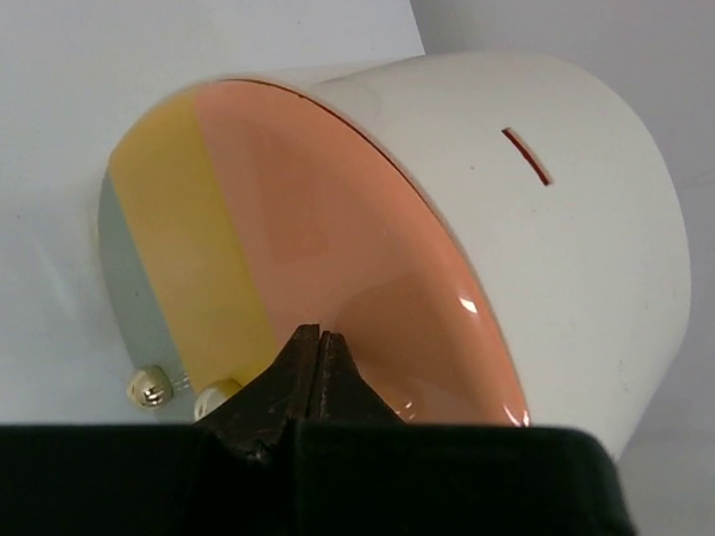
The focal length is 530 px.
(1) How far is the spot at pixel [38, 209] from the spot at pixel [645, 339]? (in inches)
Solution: 11.8 in
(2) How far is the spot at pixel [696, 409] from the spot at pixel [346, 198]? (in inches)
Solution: 21.6 in
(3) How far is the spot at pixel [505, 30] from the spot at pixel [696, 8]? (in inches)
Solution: 6.4 in
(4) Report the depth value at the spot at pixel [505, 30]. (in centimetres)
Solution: 52.4 cm
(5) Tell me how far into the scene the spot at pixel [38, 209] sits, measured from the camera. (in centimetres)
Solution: 28.4 cm
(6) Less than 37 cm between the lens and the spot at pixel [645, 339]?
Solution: yes
